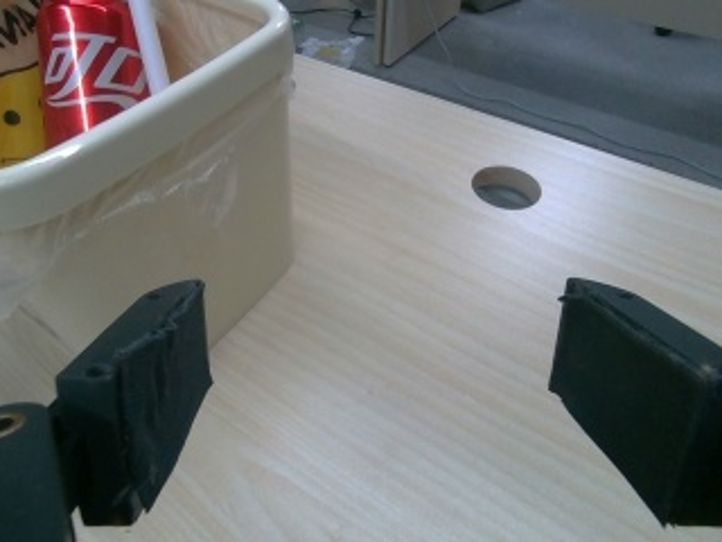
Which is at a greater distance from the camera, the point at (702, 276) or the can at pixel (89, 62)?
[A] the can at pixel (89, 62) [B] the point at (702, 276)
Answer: B
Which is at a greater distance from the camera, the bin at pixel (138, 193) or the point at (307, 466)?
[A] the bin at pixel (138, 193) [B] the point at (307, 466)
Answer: B
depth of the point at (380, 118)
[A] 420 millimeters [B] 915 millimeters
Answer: A
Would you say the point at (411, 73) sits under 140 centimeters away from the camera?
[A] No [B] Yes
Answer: A
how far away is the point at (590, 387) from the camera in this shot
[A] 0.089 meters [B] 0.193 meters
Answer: A
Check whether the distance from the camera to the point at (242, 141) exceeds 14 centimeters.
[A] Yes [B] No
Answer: A
